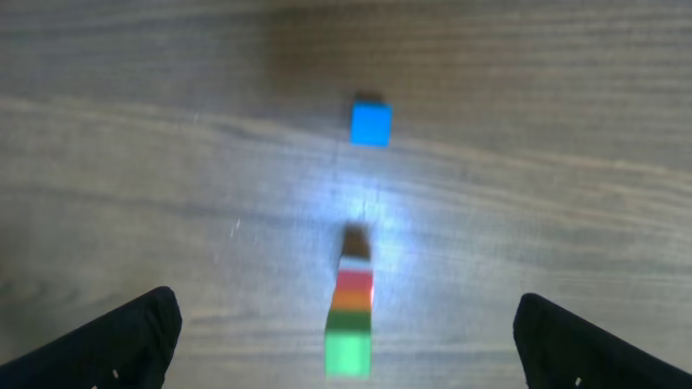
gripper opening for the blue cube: 28 mm
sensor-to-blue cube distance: 243 mm
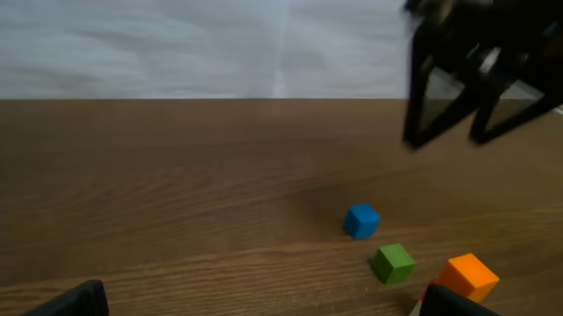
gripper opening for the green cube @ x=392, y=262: 37 mm
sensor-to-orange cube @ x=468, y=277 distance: 244 mm
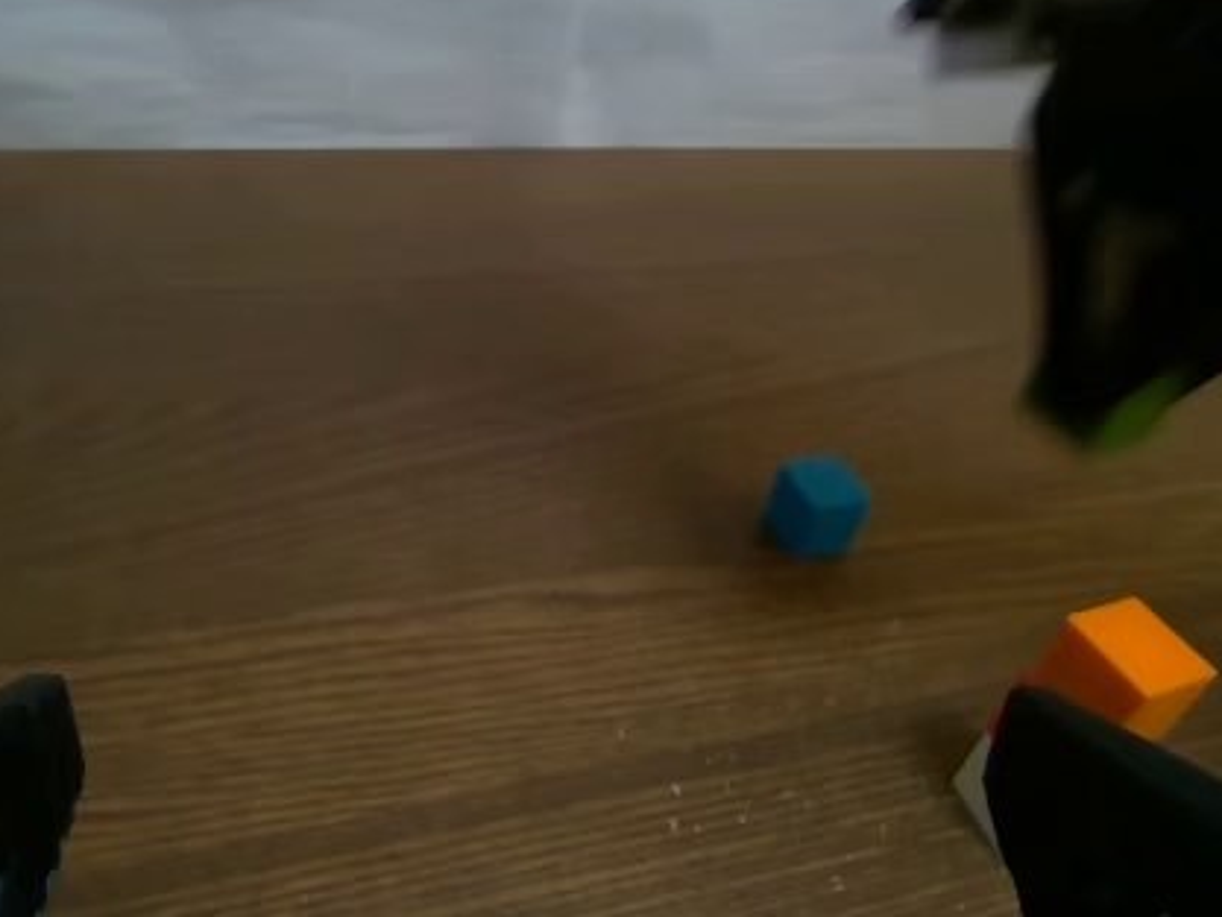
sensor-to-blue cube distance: 354 mm
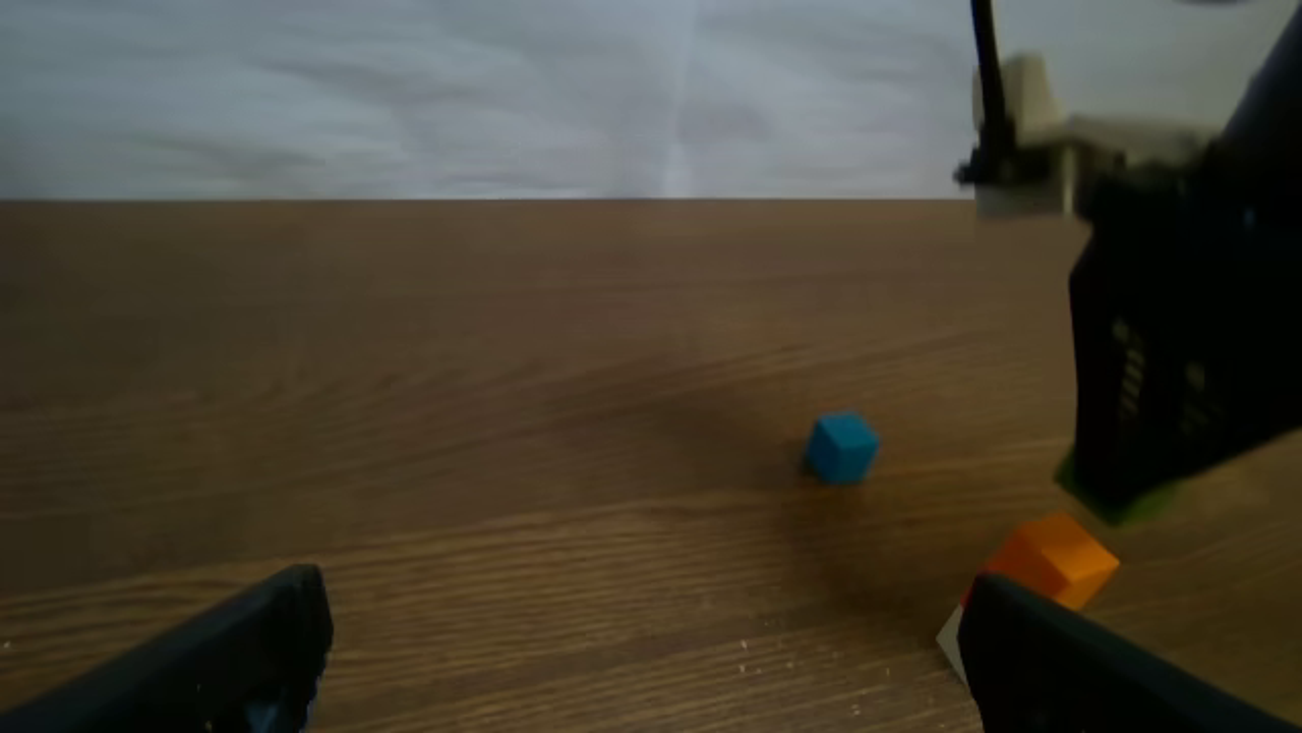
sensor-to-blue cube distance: 354 mm
